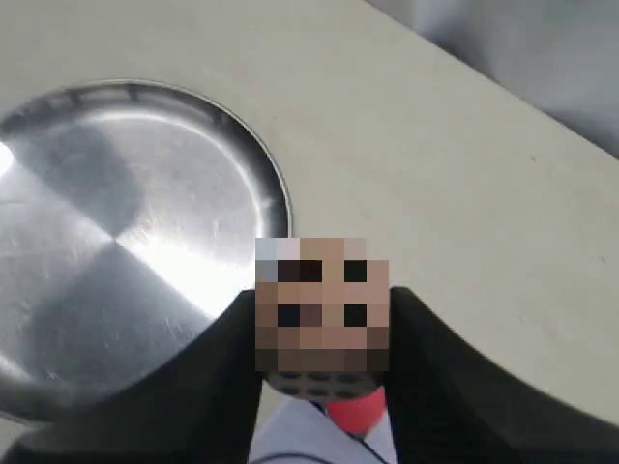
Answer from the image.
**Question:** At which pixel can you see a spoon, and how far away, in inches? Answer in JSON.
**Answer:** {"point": null, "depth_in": null}

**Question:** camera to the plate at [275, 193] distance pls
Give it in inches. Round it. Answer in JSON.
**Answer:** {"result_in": 14}

